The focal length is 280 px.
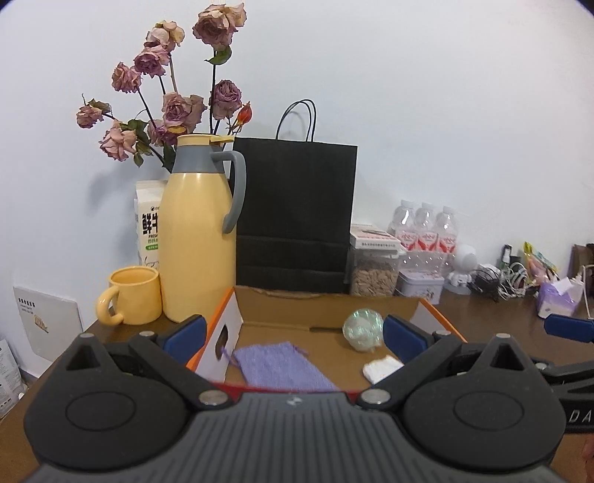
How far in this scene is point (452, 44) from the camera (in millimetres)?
547

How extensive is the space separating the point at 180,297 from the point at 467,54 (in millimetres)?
977

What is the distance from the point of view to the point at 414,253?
2.119 feet

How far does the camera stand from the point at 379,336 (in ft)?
1.26

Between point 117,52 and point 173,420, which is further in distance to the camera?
point 117,52

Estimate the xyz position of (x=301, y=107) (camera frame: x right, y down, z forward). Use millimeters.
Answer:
(15, -335, 603)

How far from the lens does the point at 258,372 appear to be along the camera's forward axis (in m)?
0.33

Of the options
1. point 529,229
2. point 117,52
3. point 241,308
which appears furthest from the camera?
point 529,229

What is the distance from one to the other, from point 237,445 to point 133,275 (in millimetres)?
505

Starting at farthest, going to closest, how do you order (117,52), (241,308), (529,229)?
(529,229)
(117,52)
(241,308)

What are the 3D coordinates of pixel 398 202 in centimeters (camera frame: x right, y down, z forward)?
(26.4, -11.8, 66.7)

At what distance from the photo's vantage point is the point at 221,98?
0.42 meters

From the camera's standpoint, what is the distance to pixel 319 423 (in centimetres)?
5.0

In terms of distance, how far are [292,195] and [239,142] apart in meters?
0.15

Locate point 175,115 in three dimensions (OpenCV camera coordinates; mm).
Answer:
(-203, -226, 401)

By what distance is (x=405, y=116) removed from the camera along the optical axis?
61.1 cm

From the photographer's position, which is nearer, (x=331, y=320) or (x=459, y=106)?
(x=331, y=320)

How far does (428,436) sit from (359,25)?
81.3 cm

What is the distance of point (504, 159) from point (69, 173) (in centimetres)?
132.4

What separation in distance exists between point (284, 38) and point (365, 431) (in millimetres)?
758

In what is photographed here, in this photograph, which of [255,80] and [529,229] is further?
[529,229]

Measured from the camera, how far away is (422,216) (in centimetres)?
65.8

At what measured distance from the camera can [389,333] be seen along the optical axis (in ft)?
0.43
